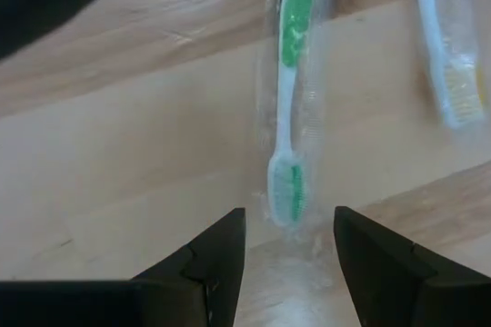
**What translation, sideways and vertical only, points the jaws at the toothbrush near 455,75? Answer in cm. Just the number. Count right and up as positive.**
7.9, 4.9

**Teleop check — nudging the hand 7 centimeters forward, would it still be short of the toothbrush near 455,75?**
no

